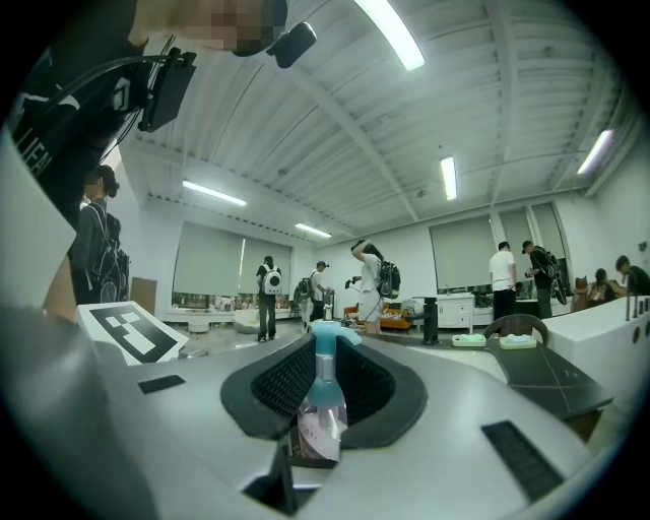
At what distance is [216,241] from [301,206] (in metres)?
2.535

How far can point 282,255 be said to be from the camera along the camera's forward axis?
16.777 feet

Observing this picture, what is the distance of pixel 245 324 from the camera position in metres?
2.967

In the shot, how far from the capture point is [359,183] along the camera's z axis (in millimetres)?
2615

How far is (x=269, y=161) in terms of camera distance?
2.080 metres

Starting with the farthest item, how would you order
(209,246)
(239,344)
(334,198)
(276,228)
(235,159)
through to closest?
(276,228)
(209,246)
(334,198)
(239,344)
(235,159)

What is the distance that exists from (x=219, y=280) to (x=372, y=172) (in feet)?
14.293

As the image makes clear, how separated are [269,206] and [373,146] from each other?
2.563 meters

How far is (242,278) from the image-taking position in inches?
160.31

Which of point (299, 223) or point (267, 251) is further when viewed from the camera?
point (267, 251)

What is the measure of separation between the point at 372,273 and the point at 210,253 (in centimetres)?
401.6

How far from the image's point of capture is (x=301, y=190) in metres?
2.844

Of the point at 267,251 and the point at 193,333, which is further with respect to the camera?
the point at 267,251

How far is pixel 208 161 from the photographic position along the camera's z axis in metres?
1.859

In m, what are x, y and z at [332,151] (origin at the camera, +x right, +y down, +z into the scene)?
(0.091, -1.555, 1.938)

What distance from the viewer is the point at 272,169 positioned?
2.230 meters

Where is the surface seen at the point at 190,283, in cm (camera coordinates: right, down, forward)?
(-338.1, 59.9, 306.1)
